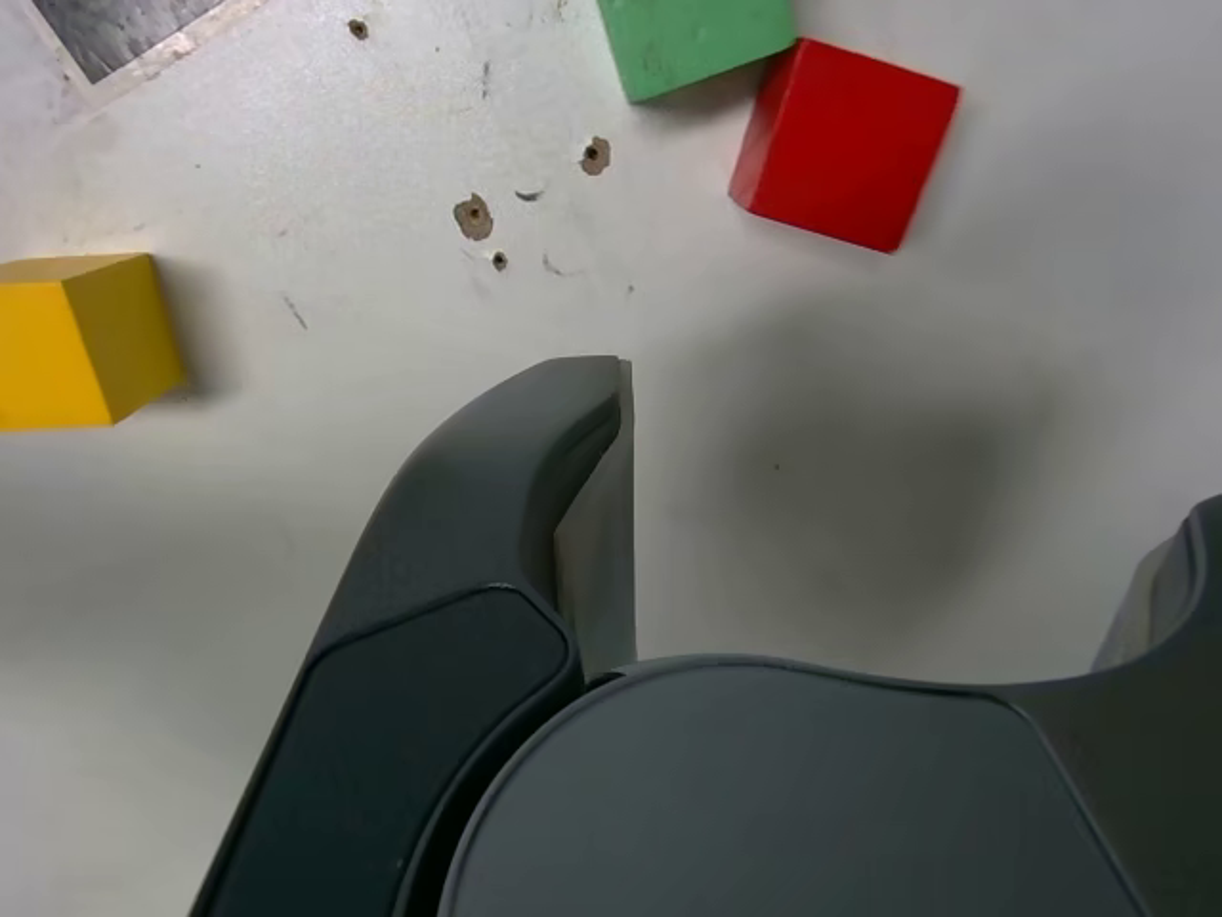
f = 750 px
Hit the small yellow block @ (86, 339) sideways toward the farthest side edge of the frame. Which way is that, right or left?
right

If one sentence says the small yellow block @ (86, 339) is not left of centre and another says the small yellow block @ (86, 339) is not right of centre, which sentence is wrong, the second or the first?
the first

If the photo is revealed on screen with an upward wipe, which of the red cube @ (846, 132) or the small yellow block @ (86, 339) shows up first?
the small yellow block

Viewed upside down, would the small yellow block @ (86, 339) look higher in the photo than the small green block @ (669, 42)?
yes

